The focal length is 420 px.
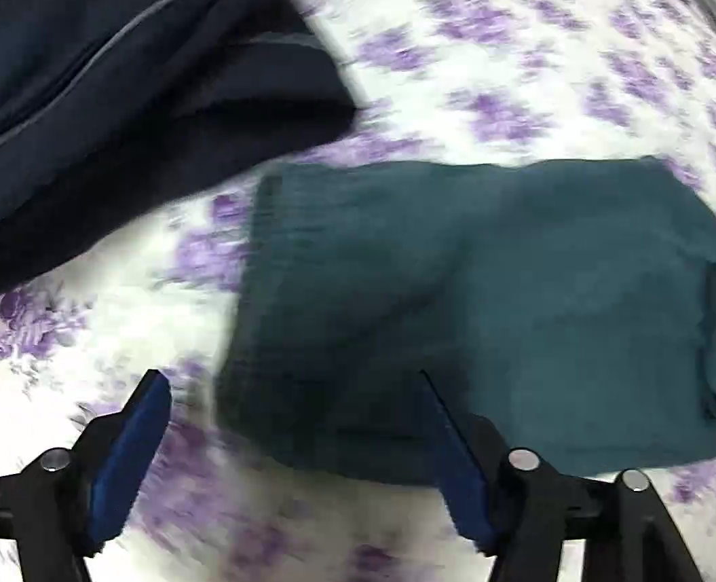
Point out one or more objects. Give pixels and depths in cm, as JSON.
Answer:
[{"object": "pants", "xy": [518, 316], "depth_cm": 16.6}, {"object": "dark garment", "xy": [77, 78], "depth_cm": 10.5}]

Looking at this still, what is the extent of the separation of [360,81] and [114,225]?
0.15 meters

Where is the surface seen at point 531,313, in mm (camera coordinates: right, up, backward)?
(74, -10, -167)

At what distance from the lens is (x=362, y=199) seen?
168mm

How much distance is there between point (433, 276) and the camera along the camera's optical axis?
163 millimetres

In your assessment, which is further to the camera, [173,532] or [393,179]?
[393,179]

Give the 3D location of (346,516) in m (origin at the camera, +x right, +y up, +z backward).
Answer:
(-0.002, -0.088, -0.146)

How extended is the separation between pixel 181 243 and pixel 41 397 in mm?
90

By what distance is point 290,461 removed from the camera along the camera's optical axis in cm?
14.2

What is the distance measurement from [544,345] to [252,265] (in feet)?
0.41

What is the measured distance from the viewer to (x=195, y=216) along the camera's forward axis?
16.1cm

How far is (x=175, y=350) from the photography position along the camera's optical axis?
14.6cm

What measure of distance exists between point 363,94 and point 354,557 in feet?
0.72

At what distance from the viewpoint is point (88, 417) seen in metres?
0.13

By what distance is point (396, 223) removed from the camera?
165mm

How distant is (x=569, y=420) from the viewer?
0.16 m

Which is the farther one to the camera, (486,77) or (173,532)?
(486,77)

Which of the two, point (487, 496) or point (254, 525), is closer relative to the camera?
point (487, 496)
